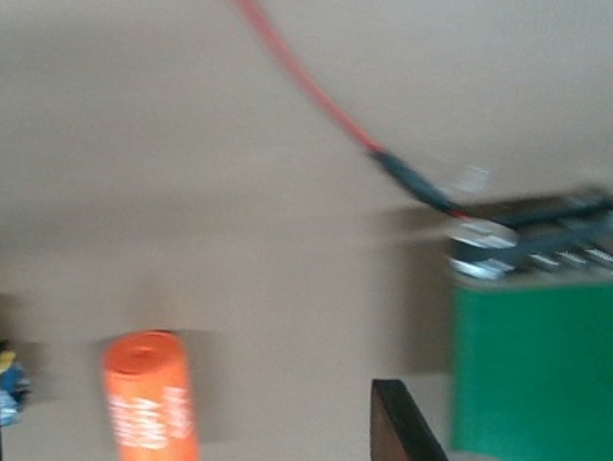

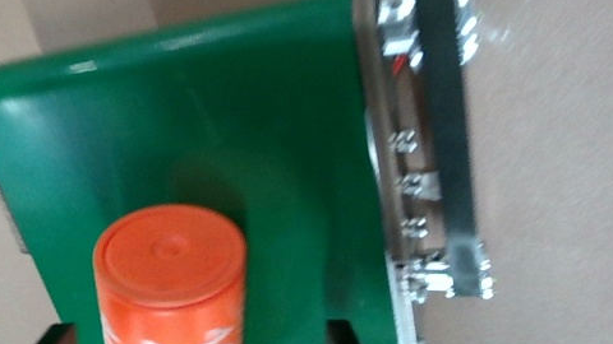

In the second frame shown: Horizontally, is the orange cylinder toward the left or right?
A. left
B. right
A. left
